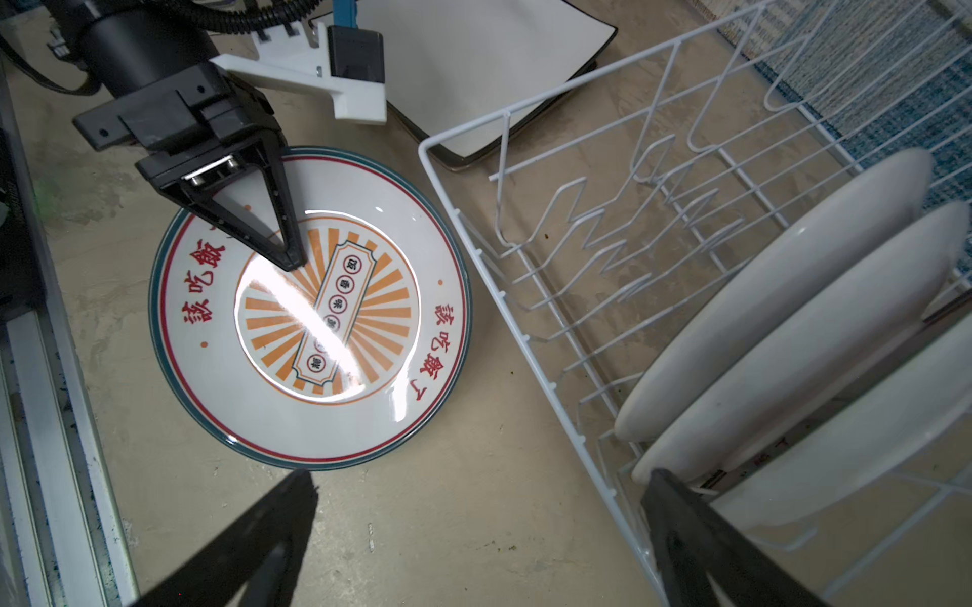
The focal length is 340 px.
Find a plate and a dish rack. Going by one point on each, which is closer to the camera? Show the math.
Plate: pixel (876, 205), depth ≈ 12.6 cm
Dish rack: pixel (683, 155), depth ≈ 35.4 cm
Comparison: 12.6 < 35.4
Answer: plate
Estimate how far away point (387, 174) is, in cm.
23.3
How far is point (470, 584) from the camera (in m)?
0.238
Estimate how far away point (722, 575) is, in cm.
6.5
